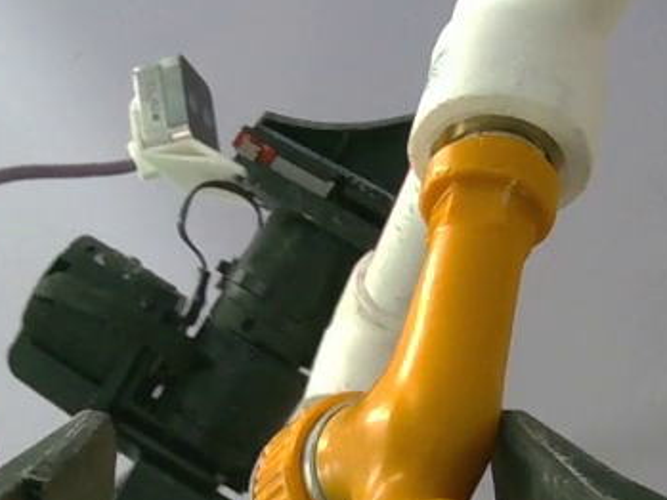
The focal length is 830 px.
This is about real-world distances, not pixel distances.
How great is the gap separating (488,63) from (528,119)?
0.044ft

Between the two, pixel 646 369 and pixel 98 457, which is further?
pixel 646 369

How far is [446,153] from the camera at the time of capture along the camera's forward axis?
0.17 meters

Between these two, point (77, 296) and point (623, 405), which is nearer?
point (77, 296)

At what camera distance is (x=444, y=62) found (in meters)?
0.18

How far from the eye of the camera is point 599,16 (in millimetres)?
171

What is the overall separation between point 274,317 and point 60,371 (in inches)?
3.77

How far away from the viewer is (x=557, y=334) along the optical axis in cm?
69.5

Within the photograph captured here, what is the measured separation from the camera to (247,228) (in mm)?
698

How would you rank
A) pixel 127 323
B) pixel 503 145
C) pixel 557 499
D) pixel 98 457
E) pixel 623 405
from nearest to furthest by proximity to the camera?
pixel 557 499
pixel 98 457
pixel 503 145
pixel 127 323
pixel 623 405

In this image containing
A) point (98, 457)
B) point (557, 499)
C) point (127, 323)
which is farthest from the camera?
point (127, 323)

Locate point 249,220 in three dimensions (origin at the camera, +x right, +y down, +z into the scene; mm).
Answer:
(-70, -23, 700)

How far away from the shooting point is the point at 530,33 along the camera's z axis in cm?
16.7

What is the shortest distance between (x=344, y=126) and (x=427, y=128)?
19.6 cm

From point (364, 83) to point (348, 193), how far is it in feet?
1.27

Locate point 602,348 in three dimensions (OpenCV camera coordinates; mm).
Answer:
(225, 83, 694)

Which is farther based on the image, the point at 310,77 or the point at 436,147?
the point at 310,77

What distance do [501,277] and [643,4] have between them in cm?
66.9

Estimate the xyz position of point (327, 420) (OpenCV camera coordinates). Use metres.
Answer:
(-0.001, 0.033, 0.159)

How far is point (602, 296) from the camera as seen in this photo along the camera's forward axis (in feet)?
2.30

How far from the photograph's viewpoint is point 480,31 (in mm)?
171

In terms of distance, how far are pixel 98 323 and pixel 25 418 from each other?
1.240 feet

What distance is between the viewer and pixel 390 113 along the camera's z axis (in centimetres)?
71.9
